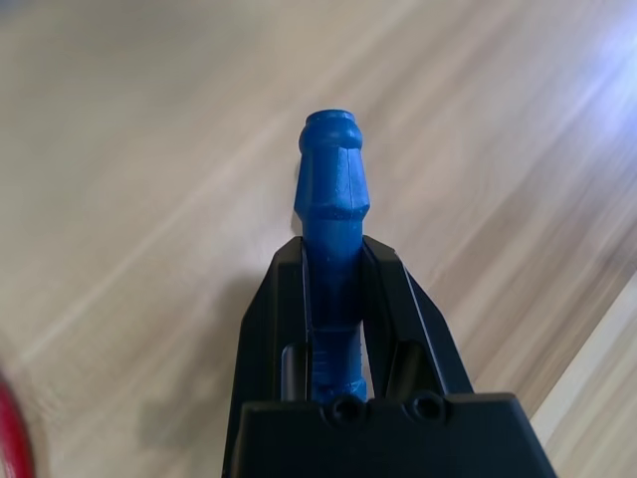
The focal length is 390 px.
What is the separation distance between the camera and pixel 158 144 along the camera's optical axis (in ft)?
0.476

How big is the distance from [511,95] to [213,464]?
18.3cm

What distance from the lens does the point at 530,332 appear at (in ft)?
0.477

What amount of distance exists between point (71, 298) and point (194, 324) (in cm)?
4.3

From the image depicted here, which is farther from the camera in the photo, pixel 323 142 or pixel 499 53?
pixel 499 53

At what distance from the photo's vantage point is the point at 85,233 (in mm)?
138

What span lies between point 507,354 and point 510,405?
0.090m

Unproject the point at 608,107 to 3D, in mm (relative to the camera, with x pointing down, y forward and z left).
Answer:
(-58, 167, -125)

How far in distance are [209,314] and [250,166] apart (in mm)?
56

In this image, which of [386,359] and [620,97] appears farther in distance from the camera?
[620,97]

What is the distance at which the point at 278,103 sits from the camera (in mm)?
153

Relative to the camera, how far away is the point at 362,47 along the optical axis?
6.36 inches

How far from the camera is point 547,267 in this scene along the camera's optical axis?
5.94 inches

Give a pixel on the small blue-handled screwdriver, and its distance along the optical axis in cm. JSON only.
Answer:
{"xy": [331, 215], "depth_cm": 11.2}

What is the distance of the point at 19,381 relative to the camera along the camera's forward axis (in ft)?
0.425

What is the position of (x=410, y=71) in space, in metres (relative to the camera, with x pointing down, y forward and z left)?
(-0.071, 0.162, -0.039)

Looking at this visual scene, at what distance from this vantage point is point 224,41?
15.3cm
